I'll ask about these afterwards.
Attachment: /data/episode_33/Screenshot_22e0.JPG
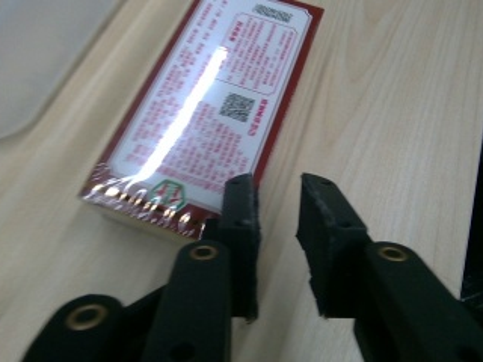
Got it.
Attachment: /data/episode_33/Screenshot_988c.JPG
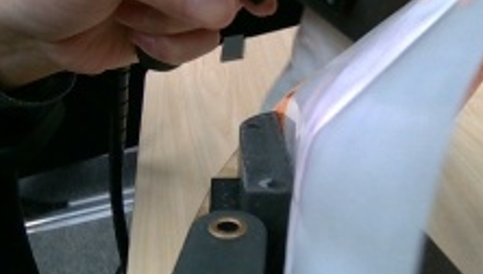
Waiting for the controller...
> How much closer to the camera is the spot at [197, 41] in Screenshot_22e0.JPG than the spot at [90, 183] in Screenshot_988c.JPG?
110.5cm.
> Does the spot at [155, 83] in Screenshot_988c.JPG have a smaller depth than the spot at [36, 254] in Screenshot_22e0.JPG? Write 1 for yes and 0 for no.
0
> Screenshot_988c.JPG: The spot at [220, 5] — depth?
17.2cm.
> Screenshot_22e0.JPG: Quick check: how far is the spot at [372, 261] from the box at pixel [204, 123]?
8.1cm.
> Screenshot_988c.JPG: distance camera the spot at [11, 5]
20.3cm.
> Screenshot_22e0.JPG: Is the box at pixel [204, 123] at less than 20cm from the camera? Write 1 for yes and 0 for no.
1
